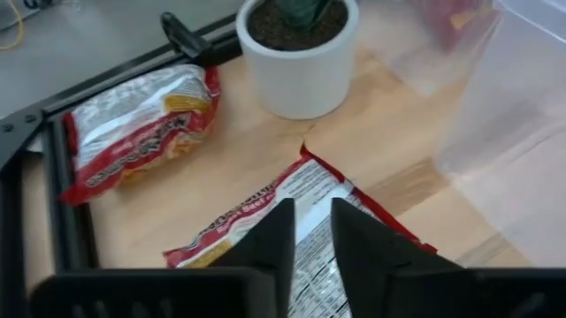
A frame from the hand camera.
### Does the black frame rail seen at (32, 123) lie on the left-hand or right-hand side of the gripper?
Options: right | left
left

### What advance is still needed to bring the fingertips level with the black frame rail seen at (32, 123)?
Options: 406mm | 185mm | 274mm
185mm

